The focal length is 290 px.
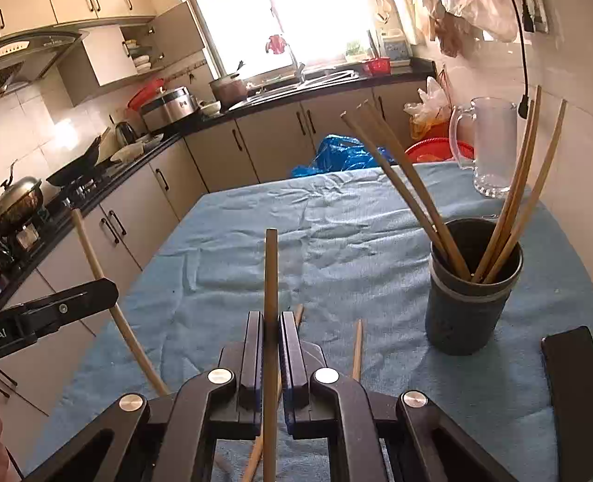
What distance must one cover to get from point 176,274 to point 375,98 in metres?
1.232

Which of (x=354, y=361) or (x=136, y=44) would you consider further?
(x=136, y=44)

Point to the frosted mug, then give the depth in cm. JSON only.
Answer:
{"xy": [489, 143], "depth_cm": 35.1}

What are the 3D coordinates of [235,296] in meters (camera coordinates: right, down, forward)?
(-0.079, 0.072, 0.361)

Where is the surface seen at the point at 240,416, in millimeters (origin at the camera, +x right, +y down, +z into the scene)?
(-14, 46, 64)

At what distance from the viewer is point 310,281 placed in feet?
1.150

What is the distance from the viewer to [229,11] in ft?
4.858

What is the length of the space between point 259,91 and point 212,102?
0.331 meters

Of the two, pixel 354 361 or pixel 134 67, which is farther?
pixel 134 67

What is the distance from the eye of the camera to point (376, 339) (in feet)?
0.865

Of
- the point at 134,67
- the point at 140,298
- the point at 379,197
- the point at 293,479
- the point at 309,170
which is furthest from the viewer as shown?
the point at 134,67

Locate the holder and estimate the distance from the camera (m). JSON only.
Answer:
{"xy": [473, 296], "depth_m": 0.173}

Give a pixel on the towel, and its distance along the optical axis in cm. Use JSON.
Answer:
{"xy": [364, 230], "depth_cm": 40.2}

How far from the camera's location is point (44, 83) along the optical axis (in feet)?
3.169

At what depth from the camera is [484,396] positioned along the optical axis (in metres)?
0.180

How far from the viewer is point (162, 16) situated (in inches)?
55.96

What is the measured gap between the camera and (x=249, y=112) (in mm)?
1373

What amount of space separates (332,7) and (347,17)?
0.121 m

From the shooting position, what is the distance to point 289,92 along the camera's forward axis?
1339mm

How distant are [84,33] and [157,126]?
746 millimetres
